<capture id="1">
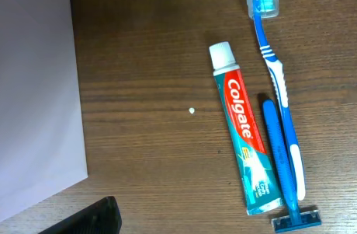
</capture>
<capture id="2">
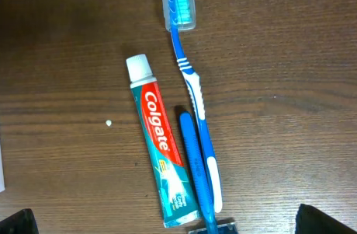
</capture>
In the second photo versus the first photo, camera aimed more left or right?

right

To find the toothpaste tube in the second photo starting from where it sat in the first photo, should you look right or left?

left

